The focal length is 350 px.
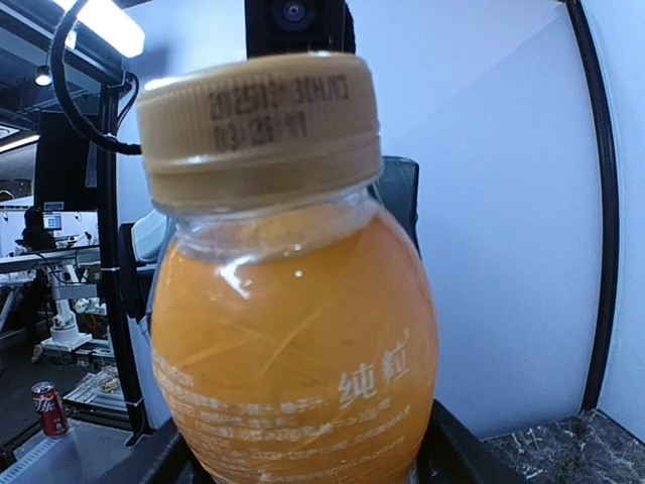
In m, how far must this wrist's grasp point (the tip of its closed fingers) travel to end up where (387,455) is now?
0.04

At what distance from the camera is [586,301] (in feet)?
1.86

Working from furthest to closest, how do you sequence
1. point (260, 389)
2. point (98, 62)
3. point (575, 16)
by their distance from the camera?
point (575, 16) > point (98, 62) > point (260, 389)

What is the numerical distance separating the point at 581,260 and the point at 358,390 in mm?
742

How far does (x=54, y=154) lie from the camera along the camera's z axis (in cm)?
60.2

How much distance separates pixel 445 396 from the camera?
583mm

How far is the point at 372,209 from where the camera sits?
0.06m

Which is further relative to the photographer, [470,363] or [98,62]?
[470,363]

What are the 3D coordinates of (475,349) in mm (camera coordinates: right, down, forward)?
(303, 199, 577)

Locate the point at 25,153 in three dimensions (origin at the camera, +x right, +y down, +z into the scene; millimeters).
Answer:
(-4140, -1280, 3662)

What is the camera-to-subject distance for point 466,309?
0.57 metres

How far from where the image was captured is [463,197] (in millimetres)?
560

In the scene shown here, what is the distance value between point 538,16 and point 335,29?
0.76m

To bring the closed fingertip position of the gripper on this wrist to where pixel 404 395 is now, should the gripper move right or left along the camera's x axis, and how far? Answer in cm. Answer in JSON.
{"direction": "right", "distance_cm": 1.7}

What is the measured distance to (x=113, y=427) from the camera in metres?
0.60

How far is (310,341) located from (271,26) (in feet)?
0.35

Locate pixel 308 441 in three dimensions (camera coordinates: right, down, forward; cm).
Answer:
(-0.1, 3.5, 5.4)

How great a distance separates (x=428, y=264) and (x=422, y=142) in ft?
0.69

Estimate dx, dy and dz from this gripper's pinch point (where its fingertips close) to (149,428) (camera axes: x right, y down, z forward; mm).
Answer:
(-349, 343, 515)

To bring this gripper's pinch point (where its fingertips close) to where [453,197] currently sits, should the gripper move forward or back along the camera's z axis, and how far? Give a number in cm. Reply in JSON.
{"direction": "forward", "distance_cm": 46.7}

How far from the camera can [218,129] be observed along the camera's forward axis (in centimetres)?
4.7

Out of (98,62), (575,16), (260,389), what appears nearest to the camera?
(260,389)

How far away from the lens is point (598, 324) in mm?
564

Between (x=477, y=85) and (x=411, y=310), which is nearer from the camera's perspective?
(x=411, y=310)

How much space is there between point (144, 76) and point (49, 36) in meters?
0.24

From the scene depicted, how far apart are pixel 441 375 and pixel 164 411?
555 millimetres

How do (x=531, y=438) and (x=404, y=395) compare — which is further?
(x=531, y=438)
